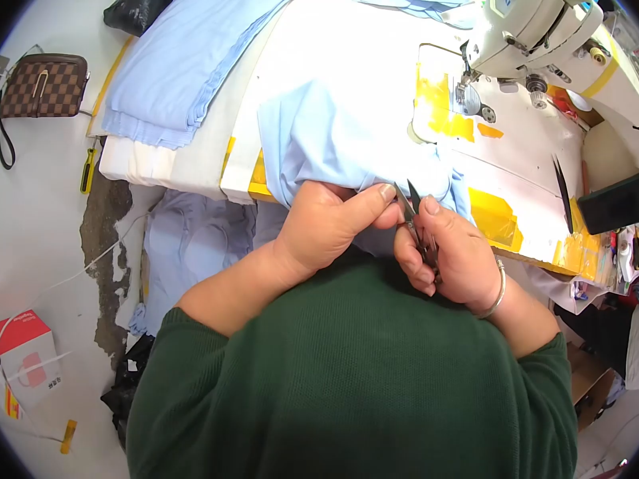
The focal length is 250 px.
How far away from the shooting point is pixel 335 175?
0.609 ft

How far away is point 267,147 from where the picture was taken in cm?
27.0

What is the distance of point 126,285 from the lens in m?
0.575

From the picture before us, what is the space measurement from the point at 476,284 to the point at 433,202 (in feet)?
0.245

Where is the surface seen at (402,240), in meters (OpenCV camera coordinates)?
(0.071, 0.001, 0.202)

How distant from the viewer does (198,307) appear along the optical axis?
24.7 cm

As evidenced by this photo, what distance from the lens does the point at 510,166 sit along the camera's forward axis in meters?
0.247

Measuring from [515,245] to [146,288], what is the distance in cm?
91.2

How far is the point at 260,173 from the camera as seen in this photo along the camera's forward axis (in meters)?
0.276

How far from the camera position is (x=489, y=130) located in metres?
0.247

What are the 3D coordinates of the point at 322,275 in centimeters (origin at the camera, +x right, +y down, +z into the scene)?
(0.3, 3.6, 24.7)

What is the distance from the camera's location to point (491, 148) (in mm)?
247

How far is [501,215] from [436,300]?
0.154 m

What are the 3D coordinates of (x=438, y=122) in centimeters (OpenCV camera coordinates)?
(14.8, -14.6, 25.5)

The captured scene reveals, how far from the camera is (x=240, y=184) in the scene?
277 mm

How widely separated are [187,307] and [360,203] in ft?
0.752
